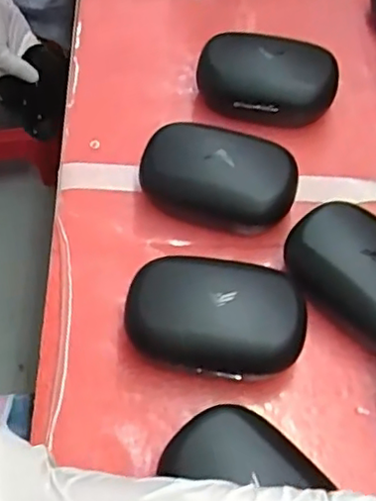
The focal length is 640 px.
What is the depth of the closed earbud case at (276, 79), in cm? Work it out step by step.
Edge pixels: (197, 68), (336, 92)
Physical size ≈ 9.0 cm
Size in the image = sqrt((336 - 197)^2 + (92 - 68)^2) = 141 px
Distance = focal length * physical size / size in the image = 640 * 9.0 / 141 = 40.9 cm
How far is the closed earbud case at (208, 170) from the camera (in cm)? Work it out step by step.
Edge pixels: (141, 156), (294, 197)
Physical size ≈ 9.0 cm
Size in the image = sqrt((294 - 141)^2 + (197 - 156)^2) = 158 px
Distance = focal length * physical size / size in the image = 640 * 9.0 / 158 = 36.5 cm
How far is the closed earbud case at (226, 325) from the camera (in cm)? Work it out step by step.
Edge pixels: (125, 302), (306, 332)
Physical size ≈ 9.0 cm
Size in the image = sqrt((306 - 125)^2 + (332 - 302)^2) = 183 px
Distance = focal length * physical size / size in the image = 640 * 9.0 / 183 = 31.5 cm
